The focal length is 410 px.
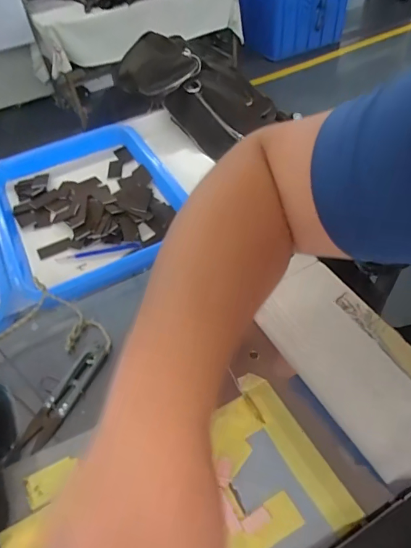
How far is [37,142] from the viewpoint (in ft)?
8.144

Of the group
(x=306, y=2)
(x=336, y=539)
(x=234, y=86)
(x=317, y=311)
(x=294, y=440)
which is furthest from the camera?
(x=306, y=2)

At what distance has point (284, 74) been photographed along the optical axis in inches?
103.21

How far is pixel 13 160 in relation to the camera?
1.924ft

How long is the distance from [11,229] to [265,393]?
14.60 inches

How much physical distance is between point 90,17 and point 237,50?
89.6cm

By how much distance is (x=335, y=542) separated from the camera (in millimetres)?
275

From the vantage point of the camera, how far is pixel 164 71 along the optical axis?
2.227 ft

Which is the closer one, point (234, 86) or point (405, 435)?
point (405, 435)

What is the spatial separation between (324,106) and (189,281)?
263.5 cm

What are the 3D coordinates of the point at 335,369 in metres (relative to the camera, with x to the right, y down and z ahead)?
(0.119, 0.088, 0.376)

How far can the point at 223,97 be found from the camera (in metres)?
0.673

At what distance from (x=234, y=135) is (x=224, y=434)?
1.486 feet

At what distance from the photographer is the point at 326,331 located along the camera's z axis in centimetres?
40.4

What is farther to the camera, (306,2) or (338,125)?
(306,2)

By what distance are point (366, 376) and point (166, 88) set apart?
20.71 inches

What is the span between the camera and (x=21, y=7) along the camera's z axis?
1.797 m

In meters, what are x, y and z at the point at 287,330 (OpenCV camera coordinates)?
(0.080, 0.055, 0.401)

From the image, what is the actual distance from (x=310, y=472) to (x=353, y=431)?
61 millimetres

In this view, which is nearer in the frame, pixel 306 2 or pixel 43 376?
pixel 43 376

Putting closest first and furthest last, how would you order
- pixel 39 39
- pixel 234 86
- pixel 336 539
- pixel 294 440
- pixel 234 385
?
pixel 336 539 → pixel 294 440 → pixel 234 385 → pixel 234 86 → pixel 39 39

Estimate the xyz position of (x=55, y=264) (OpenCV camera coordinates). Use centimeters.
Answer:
(-17.5, -1.1, 48.1)

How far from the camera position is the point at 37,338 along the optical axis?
40.4 cm
